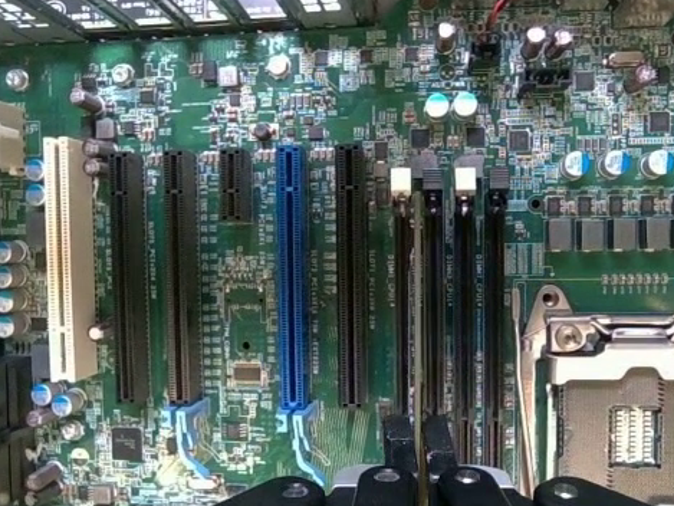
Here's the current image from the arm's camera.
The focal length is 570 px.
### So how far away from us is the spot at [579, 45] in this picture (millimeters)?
The estimated depth of the spot at [579, 45] from the camera is 187 mm.

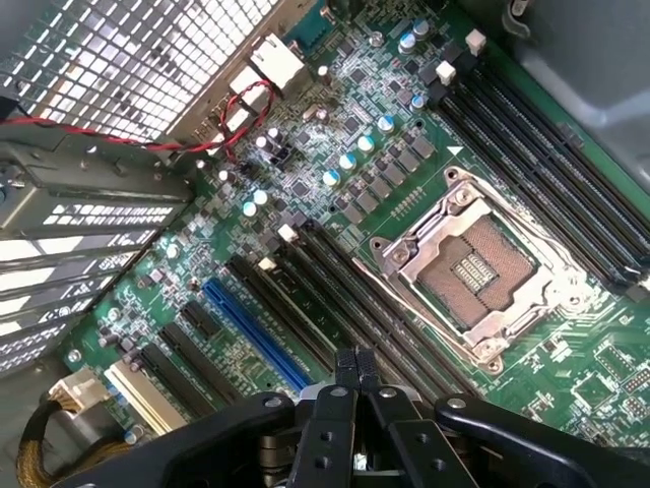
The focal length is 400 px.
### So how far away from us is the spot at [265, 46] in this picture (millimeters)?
The estimated depth of the spot at [265, 46] from the camera is 197 mm.

